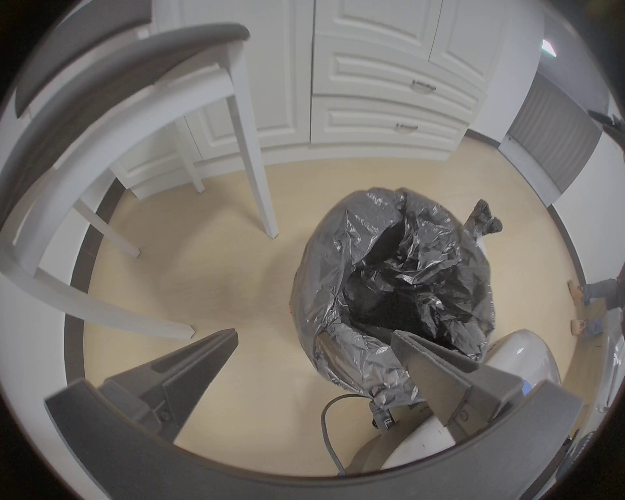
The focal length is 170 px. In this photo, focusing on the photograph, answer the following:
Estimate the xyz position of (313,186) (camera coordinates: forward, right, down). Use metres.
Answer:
(0.565, 0.005, -0.225)

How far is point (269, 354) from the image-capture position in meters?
0.318

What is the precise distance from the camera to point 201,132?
420mm

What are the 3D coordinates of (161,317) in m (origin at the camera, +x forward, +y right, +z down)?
(0.335, -0.397, 0.177)

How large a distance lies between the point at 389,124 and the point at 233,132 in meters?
0.576

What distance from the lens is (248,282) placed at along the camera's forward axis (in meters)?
0.395

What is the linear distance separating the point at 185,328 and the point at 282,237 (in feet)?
1.083

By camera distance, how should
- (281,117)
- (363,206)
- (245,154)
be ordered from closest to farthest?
(363,206) → (245,154) → (281,117)

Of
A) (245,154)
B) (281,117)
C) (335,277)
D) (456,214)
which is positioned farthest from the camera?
(456,214)

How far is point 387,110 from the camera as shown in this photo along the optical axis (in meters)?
0.475

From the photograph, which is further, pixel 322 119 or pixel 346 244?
pixel 322 119

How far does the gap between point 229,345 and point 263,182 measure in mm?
290

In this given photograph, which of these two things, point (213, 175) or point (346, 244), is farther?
point (213, 175)

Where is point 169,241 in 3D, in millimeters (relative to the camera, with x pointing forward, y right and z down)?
(445, -461, -29)

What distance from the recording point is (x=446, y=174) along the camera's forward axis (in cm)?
66.9

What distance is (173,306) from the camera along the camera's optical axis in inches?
13.87

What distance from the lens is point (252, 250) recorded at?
437 mm

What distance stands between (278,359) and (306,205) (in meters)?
0.427

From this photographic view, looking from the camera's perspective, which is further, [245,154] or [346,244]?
[245,154]

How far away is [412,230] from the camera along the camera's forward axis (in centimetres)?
20.2

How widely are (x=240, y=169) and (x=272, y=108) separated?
0.896 ft

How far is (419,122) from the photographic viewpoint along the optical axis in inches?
20.35

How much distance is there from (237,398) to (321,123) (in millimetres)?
817
